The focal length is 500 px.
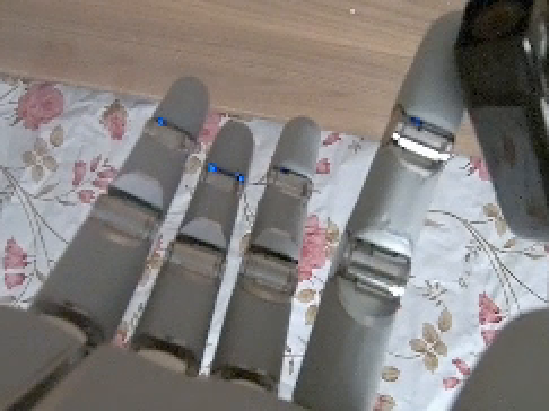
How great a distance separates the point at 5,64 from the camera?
0.647 m

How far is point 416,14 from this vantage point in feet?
1.410

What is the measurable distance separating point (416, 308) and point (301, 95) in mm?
268

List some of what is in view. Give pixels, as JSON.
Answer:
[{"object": "black pump", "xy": [532, 57]}]

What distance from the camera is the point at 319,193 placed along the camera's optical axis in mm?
629

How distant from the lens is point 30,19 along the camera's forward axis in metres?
0.550

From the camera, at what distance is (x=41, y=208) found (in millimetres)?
638

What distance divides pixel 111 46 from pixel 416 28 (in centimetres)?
31.8

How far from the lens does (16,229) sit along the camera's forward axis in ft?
2.069

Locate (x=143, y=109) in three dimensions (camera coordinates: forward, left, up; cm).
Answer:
(66.8, 16.8, 11.0)

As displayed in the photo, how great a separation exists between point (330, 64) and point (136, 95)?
27.1cm

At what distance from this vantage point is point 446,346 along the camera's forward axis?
0.580 meters

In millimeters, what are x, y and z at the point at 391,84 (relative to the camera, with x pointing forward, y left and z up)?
(524, -120, 111)

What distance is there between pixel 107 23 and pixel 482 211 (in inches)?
18.41

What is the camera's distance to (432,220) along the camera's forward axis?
0.620 m
